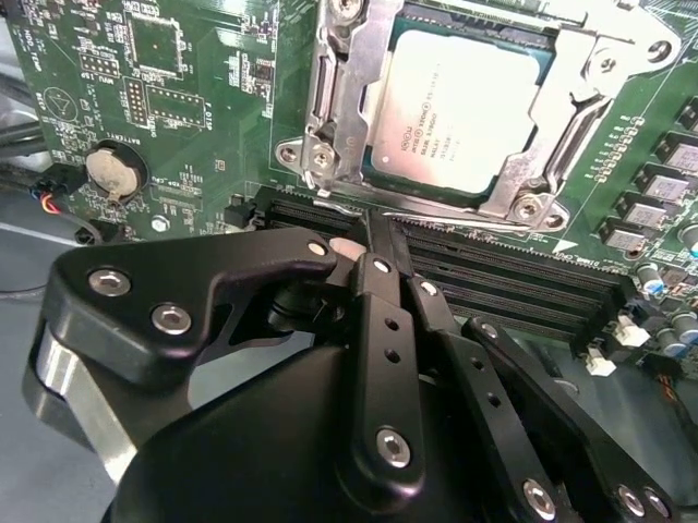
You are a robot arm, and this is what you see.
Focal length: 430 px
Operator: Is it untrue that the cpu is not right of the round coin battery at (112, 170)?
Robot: yes
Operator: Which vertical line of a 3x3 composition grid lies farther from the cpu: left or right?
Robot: left
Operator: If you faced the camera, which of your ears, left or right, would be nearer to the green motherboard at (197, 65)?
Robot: right
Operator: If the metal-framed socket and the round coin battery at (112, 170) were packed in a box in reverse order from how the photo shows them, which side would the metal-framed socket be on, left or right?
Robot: left
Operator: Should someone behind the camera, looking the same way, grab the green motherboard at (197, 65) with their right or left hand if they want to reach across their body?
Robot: right
